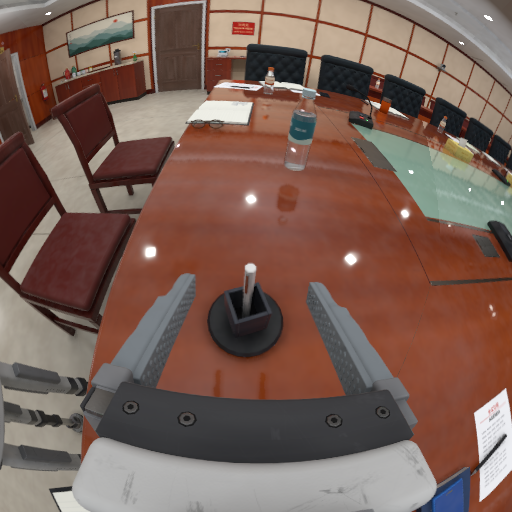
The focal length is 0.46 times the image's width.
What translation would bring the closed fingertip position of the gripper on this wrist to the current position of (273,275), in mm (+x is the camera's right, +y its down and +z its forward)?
(32, 9, 221)

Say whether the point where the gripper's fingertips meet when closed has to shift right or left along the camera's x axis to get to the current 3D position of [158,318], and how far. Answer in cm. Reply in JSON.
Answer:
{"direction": "left", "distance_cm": 4.4}

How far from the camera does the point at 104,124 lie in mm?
1089

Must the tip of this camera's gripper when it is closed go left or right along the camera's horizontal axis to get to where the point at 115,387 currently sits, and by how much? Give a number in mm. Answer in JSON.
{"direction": "left", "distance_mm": 42}

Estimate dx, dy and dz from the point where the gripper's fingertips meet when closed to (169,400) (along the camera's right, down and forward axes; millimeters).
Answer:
(-20, 14, -116)

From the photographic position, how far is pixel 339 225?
480 millimetres

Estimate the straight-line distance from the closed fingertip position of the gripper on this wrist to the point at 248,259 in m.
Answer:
0.238

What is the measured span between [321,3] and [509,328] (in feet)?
17.895

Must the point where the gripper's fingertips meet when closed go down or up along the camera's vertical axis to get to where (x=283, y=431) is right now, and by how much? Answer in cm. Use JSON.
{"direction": "down", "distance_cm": 1.8}

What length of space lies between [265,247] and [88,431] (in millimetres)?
421

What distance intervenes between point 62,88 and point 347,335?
627.5cm

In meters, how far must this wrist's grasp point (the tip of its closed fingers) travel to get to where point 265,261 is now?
0.239

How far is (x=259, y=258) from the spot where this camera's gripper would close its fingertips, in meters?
0.242

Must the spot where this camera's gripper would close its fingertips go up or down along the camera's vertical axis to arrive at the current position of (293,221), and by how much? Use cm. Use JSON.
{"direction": "up", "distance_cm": 9.4}

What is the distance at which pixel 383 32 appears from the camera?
273.6cm

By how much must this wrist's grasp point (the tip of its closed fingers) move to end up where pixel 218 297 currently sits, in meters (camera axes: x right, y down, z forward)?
(-0.053, 0.038, 0.177)

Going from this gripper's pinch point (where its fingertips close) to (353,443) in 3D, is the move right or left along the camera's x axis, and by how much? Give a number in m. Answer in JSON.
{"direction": "right", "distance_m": 0.026}

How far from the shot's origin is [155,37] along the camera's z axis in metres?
2.948

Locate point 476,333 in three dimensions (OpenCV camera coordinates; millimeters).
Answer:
(477, 168, 328)

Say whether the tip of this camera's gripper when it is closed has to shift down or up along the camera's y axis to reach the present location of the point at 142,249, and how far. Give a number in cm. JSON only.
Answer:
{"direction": "up", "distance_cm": 3.6}
